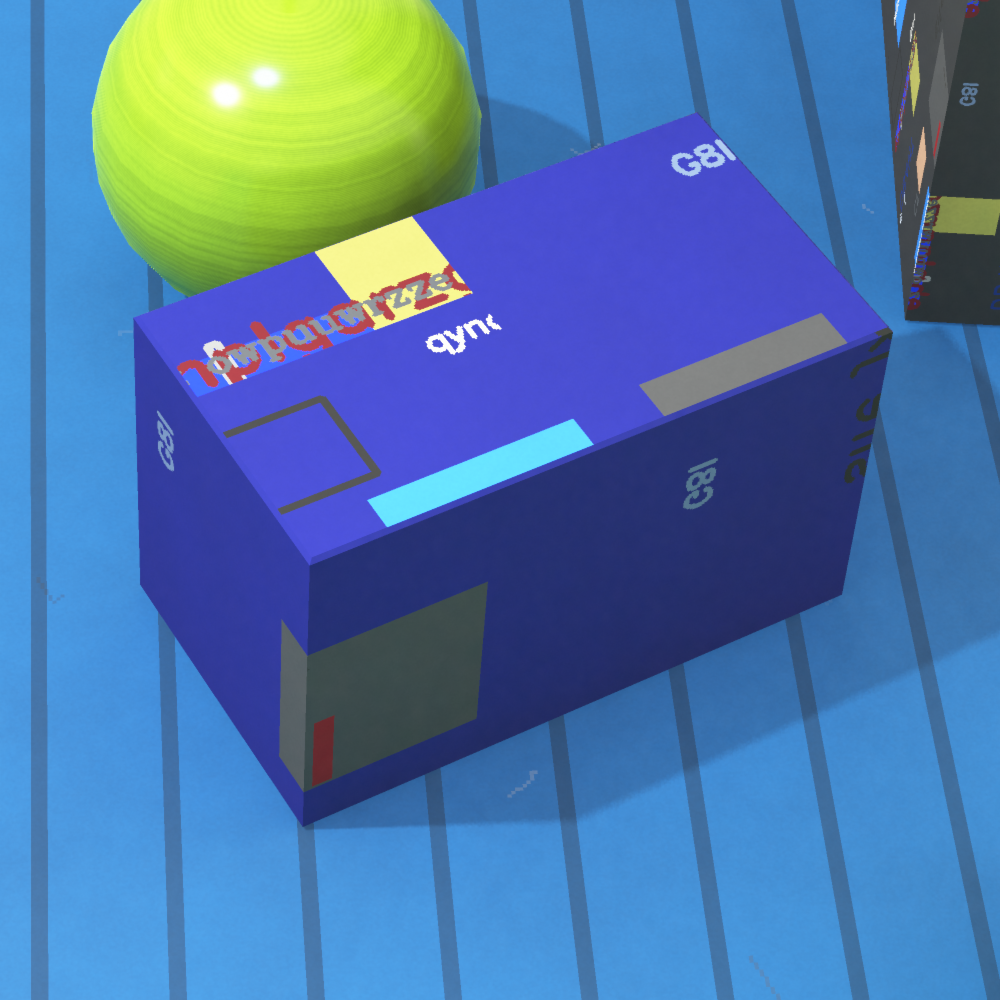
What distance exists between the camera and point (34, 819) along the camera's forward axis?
64.8cm

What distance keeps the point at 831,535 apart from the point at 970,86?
3.61 inches

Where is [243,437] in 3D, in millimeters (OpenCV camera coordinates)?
(-43, -10, 613)

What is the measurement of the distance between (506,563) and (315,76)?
0.370ft

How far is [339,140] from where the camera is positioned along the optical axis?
2.243ft

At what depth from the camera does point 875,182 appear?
2.527 ft

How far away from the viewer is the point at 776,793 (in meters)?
0.66

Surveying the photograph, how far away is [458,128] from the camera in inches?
27.63

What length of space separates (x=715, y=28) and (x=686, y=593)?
0.600 ft

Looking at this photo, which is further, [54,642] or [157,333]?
[54,642]

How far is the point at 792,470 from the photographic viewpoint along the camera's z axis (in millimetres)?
653

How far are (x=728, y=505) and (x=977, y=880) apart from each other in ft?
0.26

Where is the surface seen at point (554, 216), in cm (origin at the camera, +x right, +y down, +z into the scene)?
(1.0, -5.1, 65.3)

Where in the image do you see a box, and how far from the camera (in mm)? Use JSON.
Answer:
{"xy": [501, 459], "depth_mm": 613}

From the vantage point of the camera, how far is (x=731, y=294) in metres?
0.64

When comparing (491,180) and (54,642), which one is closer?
(54,642)

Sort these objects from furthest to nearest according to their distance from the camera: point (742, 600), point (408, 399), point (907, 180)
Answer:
point (907, 180) > point (742, 600) > point (408, 399)

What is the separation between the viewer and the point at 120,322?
73.1 centimetres
